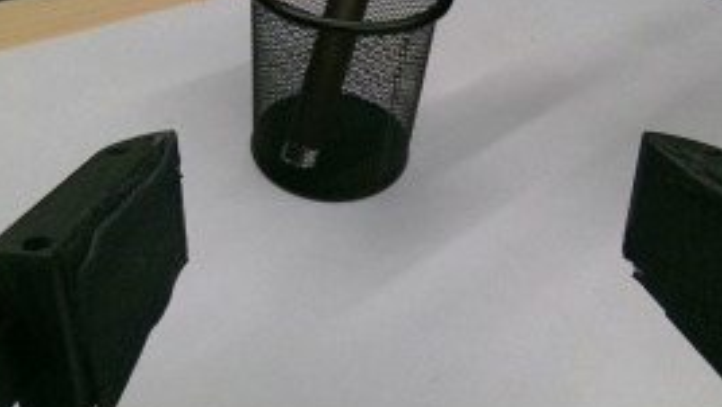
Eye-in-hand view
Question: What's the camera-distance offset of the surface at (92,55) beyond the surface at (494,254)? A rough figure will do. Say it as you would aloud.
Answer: seventy-two millimetres

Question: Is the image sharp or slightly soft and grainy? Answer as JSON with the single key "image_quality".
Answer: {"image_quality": "slightly soft and grainy"}

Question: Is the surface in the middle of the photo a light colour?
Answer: Yes, the surface is white.

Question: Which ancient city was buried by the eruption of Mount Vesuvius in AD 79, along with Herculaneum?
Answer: Pompeii

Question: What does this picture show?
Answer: A black mesh holder with a dark stick-like object inside stands on a white surface, seen between two dark gripper fingers.

